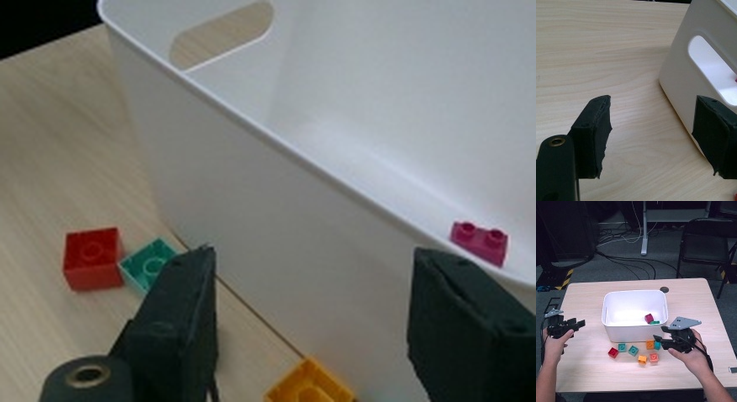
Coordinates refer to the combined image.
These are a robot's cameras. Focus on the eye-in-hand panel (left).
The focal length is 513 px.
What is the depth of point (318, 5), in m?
0.343
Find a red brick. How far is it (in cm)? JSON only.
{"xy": [92, 257], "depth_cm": 30.6}
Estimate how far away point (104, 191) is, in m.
0.371
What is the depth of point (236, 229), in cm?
24.5
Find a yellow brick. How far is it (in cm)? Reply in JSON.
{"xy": [309, 400], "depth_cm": 25.3}
